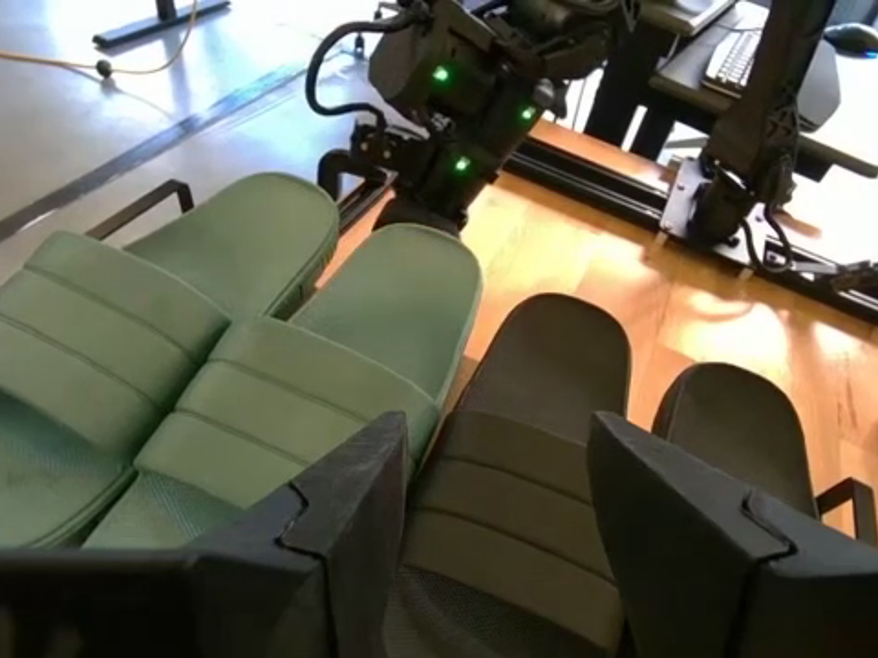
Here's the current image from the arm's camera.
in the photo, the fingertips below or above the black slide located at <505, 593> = Above.
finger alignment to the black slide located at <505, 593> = Right 0.8 cm / down 8.9 cm.
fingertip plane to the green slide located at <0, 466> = 7.3 cm.
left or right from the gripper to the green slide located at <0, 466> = Left.
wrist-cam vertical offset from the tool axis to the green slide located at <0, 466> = Down 5.4 cm.
